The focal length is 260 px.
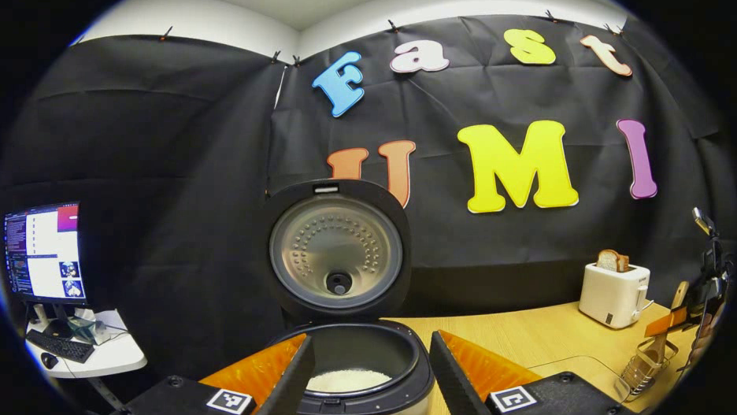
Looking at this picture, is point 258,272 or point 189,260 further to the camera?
point 258,272

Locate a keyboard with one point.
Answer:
(61, 346)

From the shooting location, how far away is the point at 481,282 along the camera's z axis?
2.073ft

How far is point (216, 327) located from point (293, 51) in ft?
5.145

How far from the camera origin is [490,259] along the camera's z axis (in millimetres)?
623

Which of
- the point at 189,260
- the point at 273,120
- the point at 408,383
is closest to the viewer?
the point at 408,383

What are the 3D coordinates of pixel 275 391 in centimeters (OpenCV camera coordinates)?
(-3.8, 8.1, 6.7)

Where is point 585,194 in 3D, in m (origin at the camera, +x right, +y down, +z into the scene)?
(0.598, -0.061, 0.496)

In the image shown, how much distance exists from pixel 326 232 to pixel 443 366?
0.267 metres

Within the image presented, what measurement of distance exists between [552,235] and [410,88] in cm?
70.8

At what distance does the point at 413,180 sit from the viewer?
760 mm

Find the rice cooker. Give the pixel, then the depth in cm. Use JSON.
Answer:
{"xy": [354, 406], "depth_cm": 14.4}

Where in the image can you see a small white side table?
(97,359)

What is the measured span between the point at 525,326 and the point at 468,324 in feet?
0.538

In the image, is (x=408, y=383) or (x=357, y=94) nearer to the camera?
(x=408, y=383)

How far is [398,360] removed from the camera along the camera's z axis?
27.1cm

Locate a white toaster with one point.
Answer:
(612, 293)

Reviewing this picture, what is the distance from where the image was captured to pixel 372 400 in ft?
0.502

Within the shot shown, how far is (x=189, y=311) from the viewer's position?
62.7cm

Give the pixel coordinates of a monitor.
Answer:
[43,253]

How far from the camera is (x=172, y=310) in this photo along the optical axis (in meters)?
0.577

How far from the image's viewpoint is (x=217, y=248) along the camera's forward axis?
77.0cm

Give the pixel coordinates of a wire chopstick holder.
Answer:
[643, 367]
